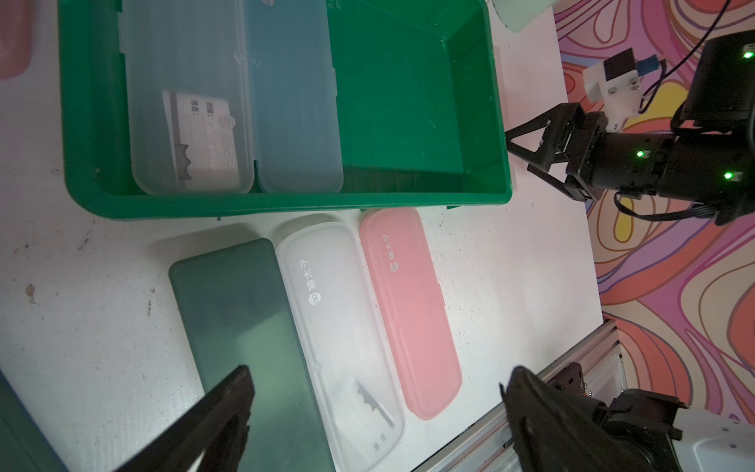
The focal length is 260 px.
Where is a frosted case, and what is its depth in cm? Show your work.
Pixel: (323, 274)
Opposite edges: (305, 358), (381, 337)
Apparent size = sqrt((381 - 305)^2 + (358 - 337)^2) = 79 px
Real size: about 7.3 cm
Distance = focal length * real size / apparent size = 260 * 7.3 / 79 = 24.0 cm
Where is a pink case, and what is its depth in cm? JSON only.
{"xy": [391, 231], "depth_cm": 27.7}
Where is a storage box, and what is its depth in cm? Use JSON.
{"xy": [420, 125], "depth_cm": 33.1}
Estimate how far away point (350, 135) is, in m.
0.278
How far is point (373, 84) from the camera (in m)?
0.298
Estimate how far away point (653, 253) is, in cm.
52.7
